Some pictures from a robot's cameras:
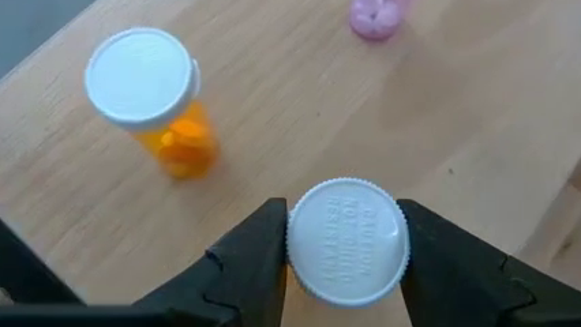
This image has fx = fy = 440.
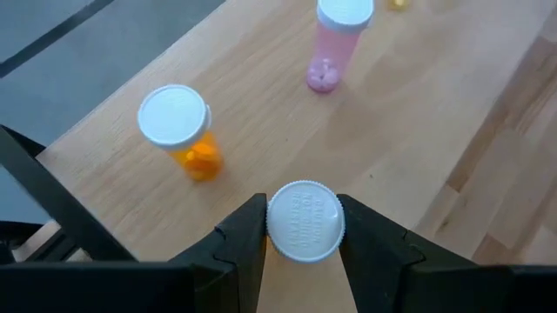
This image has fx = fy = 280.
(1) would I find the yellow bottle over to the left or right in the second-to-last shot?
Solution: left
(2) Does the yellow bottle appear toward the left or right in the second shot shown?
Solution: left
